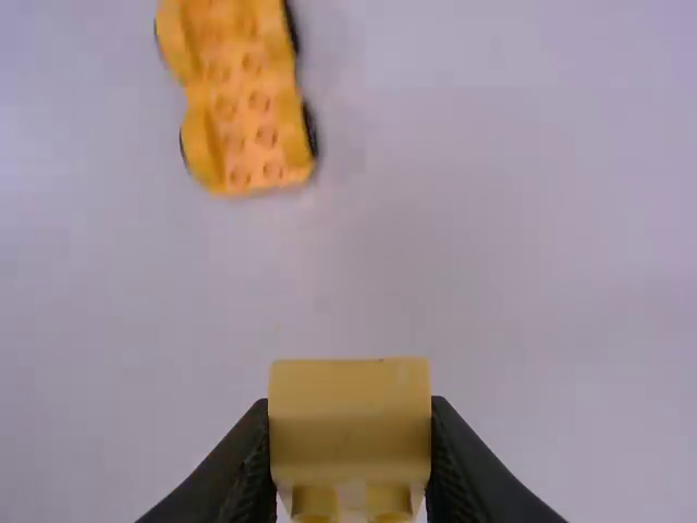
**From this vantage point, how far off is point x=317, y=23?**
roughly 21.1cm

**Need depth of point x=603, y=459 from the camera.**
roughly 24.8cm

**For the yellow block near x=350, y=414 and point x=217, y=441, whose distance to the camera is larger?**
point x=217, y=441

